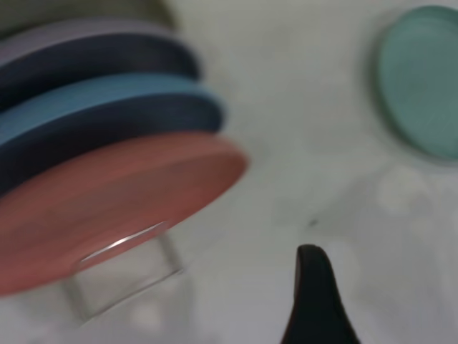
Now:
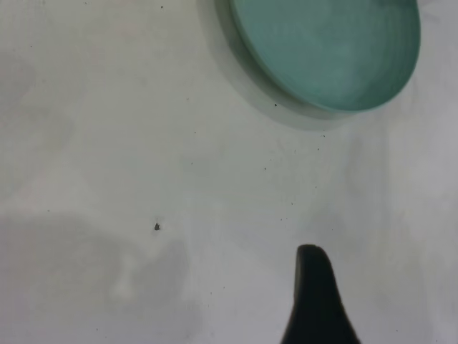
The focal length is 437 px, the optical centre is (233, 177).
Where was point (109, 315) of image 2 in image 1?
[280, 277]
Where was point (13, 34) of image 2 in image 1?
[239, 98]
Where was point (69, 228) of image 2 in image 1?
[260, 216]
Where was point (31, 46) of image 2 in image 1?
[248, 106]
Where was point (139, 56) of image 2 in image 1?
[308, 115]
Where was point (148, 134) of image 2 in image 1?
[310, 164]
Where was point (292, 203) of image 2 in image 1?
[408, 226]
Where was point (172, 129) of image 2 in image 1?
[326, 163]
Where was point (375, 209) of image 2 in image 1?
out of view
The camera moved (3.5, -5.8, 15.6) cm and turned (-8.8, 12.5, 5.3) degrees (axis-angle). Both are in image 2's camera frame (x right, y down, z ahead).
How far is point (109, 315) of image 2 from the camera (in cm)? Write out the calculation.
Match in image 1: (280, 277)
Lens distortion: small
Corrected for the turn = (280, 277) rotated by (8.8, -12.5, -5.3) degrees = (190, 208)
Shift in y = 208 - 315 = -107 px
Pixels from centre = 208 - 177 = 31 px
Depth = (focal length * move down - pixels from centre * move ahead) / shift = (437 * (-5.8) - 31 * 15.6) / (-107) = (-2534.6 - 483.6) / (-107) = -3018.2 / (-107) = 28.2 cm
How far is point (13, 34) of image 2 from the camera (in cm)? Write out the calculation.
Match in image 1: (239, 98)
Lens distortion: small
Corrected for the turn = (239, 98) rotated by (8.8, -12.5, -5.3) degrees = (129, 28)
Shift in x = 129 - 13 = 116 px
Pixels from centre = 129 - 233 = -104 px
Depth = (focal length * move right - pixels from centre * move ahead) / shift = (437 * 3.5 - (-104) * 15.6) / 116 = (1529.5 - (-1622.4)) / 116 = 3151.9 / 116 = 27.2 cm
